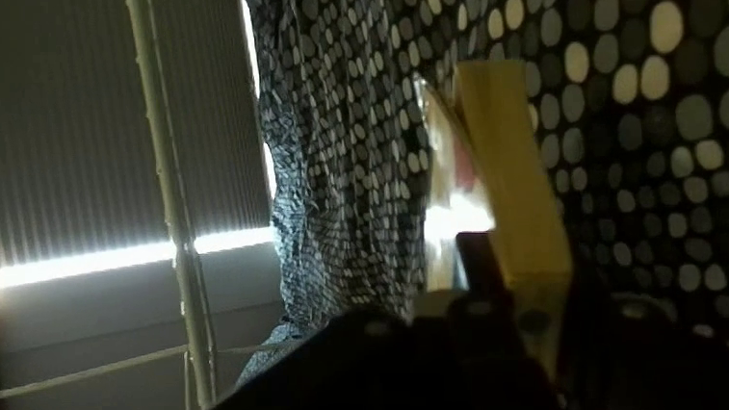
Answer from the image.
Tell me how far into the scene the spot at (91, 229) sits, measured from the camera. 63.0 in
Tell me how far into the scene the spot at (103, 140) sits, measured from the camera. 63.5 in
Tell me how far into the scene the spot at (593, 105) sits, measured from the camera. 9.1 in
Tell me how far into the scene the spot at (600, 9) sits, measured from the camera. 8.8 in
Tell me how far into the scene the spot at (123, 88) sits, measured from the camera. 63.9 in
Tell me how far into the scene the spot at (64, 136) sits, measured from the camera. 62.8 in
